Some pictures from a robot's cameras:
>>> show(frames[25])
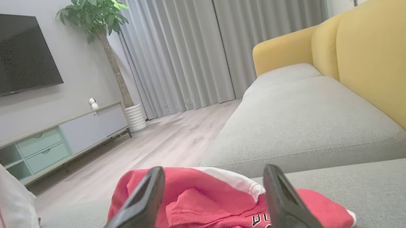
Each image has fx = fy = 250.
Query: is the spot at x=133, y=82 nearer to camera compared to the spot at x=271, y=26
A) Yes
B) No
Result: B)
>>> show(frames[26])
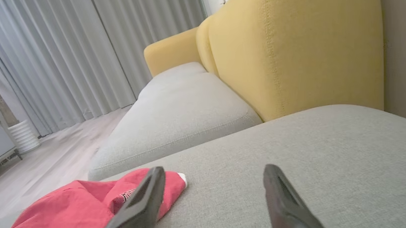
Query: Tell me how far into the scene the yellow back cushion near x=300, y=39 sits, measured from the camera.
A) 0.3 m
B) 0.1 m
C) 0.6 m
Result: C)
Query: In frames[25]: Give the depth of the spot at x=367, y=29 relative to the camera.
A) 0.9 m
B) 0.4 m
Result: A)
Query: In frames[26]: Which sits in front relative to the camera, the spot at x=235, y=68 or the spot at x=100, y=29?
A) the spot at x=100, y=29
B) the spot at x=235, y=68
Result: B)
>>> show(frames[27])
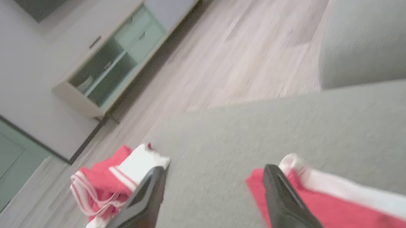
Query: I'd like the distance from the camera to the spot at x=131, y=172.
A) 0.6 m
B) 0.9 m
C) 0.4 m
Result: C)
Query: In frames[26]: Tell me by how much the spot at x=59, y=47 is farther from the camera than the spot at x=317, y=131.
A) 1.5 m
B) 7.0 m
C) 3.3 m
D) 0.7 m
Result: C)
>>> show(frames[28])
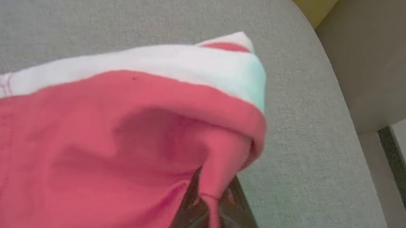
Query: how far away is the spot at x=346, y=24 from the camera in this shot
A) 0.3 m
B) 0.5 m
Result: B)
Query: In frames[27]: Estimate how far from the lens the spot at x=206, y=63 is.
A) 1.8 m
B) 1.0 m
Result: A)
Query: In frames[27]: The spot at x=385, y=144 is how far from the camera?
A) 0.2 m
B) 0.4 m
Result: A)
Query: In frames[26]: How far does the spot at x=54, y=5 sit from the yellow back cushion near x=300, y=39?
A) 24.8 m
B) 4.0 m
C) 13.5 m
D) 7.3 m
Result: B)
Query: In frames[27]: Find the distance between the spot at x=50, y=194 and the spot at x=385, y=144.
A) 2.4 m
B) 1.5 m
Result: A)
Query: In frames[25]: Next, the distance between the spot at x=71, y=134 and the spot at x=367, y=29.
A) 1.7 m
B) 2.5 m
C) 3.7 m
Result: B)
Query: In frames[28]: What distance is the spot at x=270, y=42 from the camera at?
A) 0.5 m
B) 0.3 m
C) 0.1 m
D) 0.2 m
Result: B)
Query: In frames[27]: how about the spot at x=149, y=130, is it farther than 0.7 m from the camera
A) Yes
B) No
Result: A)
